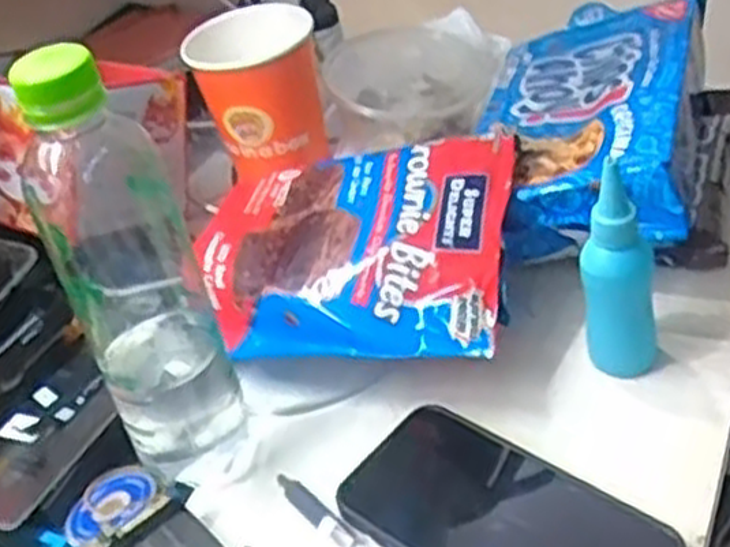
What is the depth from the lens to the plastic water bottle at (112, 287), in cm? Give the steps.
Opposite edges: (39, 47), (222, 473)
Real size across the view ~ 21.2 cm
Apparent size = sqrt((222 - 39)**2 + (473 - 47)**2) = 464 px
Focal length ~ 980 px
Depth = focal length * real size / apparent size = 980 * 21.2 / 464 = 44.8 cm
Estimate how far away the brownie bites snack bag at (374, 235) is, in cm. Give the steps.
Opposite edges: (193, 245), (501, 243)
Real size across the view ~ 17.4 cm
Apparent size = sqrt((501 - 193)**2 + (245 - 243)**2) = 308 px
Depth = focal length * real size / apparent size = 980 * 17.4 / 308 = 55.4 cm
